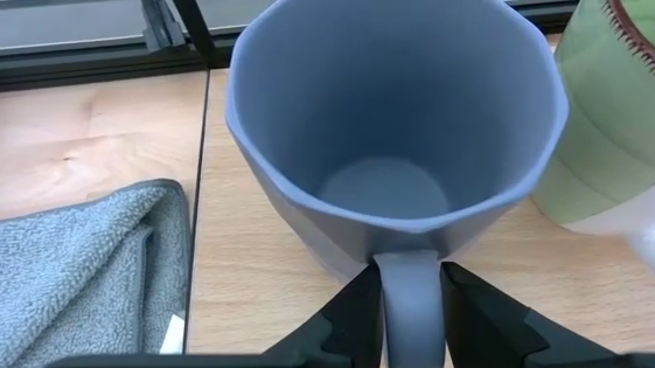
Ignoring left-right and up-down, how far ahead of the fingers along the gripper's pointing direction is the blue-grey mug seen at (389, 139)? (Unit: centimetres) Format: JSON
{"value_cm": 7}
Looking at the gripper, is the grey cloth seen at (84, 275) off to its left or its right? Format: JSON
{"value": "left"}
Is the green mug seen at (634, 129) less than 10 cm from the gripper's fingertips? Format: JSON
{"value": true}
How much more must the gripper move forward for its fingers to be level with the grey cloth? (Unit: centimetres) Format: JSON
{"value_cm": 7}
